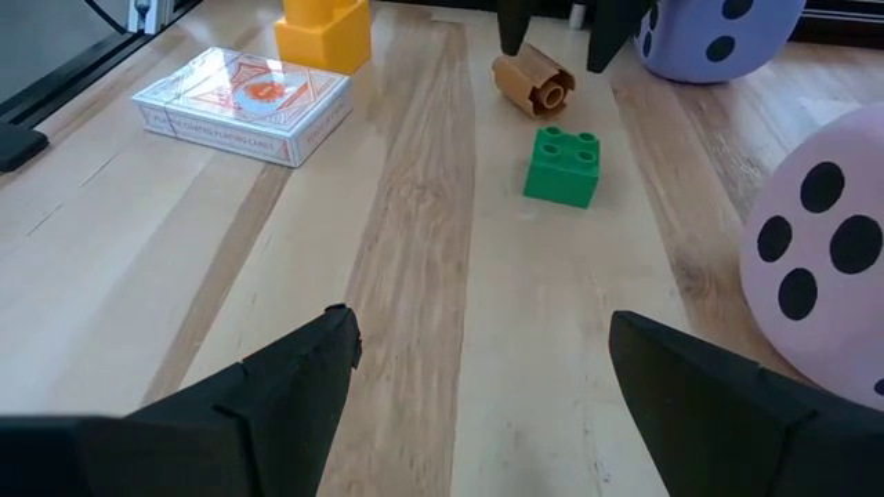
**Moving your eyes upward from the bottom of the picture, which do you hit first: the flat card pack or the pink dotted die at <815, 262>?
Options: the pink dotted die | the flat card pack**
the pink dotted die

**Cutting away the image from the top down, is the flat card pack gone before the pink dotted die at <815, 262>?
Options: no | yes**
yes

**From this camera angle, which side of the flat card pack should you search to find the pink dotted die at <815, 262>: left or right?
Options: left | right**
right

**If this photo were mirrored by mistake, on which side of the pink dotted die at <815, 262> would the flat card pack appear, left or right?
Options: left | right**
right

**Moving straight at a fixed speed, which of the pink dotted die at <815, 262> or the flat card pack would take the camera more seconds to touch?
Options: the flat card pack | the pink dotted die**
the flat card pack

